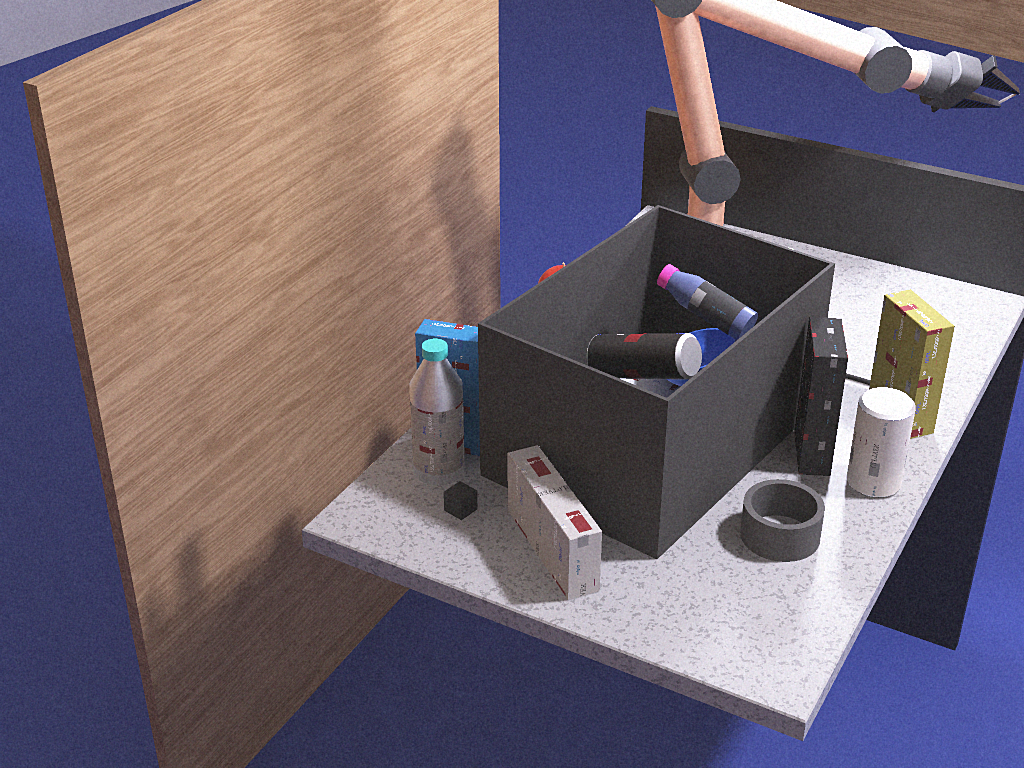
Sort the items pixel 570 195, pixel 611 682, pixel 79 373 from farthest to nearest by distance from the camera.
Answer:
pixel 570 195 > pixel 79 373 > pixel 611 682

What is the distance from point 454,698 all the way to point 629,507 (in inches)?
36.22

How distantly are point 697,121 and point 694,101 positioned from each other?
32mm

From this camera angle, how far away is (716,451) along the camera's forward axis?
5.582ft

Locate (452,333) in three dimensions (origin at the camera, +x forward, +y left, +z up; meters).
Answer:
(1.758, 0.072, 0.061)

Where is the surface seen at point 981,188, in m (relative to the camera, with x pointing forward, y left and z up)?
(2.114, -0.681, 0.284)

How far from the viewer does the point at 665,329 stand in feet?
6.610

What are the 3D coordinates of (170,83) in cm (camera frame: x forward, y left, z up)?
(173.6, 40.7, 35.8)

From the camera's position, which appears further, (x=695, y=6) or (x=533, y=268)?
(x=533, y=268)

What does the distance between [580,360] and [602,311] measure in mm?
70

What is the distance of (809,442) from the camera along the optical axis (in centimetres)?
177.5

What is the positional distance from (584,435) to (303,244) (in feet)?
2.047

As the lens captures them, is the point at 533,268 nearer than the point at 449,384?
No

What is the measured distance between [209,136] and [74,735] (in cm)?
110.6

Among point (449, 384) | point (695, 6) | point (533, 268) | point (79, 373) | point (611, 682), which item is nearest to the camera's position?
point (449, 384)

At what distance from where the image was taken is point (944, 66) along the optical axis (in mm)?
2111

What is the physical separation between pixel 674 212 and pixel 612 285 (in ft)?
0.421

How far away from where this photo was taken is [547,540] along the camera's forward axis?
1633 mm

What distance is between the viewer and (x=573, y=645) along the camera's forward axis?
1.581 meters

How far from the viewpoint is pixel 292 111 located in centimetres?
196.7

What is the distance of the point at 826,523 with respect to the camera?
1.725 meters

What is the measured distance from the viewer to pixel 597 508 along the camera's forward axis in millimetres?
1695
